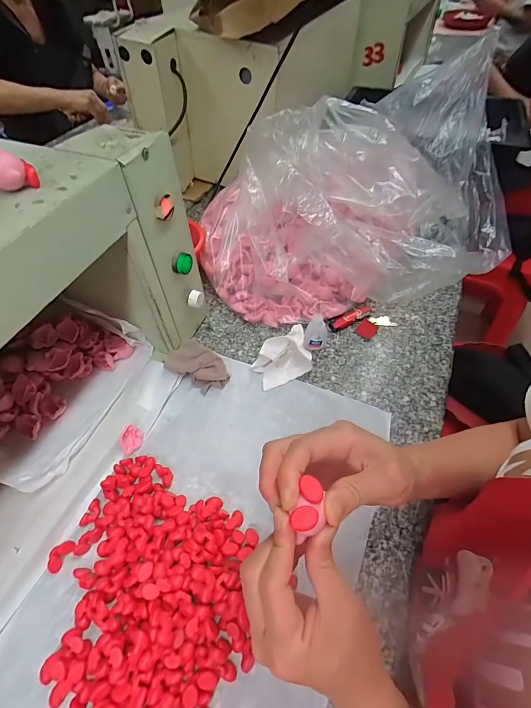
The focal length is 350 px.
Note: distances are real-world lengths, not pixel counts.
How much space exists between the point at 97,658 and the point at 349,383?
406 mm

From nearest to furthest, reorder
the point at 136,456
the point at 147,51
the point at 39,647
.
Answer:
the point at 39,647 < the point at 136,456 < the point at 147,51

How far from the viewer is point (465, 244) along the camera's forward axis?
0.700 meters

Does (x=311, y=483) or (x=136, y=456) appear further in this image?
(x=136, y=456)

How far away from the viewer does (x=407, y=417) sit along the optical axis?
47.8 cm

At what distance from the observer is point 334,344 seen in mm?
561

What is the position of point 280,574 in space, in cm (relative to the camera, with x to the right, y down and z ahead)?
(0.9, 12.7, 20.5)

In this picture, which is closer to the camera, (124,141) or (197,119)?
(124,141)

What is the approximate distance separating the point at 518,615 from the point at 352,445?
0.434ft

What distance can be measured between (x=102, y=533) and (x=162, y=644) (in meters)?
0.137

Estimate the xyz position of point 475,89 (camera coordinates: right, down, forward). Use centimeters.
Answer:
(37.2, -46.7, 62.7)

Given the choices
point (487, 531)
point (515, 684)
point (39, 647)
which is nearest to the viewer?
point (515, 684)

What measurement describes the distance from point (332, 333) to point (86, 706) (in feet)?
1.655

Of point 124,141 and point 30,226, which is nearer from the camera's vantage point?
point 30,226

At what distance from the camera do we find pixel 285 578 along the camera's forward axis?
20.4cm

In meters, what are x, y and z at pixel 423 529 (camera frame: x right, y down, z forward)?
(0.175, 0.194, 0.393)

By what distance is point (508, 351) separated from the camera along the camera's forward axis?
0.750 metres

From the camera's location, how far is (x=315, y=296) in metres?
0.580

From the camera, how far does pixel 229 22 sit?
0.657m

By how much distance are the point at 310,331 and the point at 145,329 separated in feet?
0.790

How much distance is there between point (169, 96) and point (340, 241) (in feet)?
1.593

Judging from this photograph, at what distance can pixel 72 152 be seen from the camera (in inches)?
13.41

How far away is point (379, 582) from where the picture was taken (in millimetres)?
364
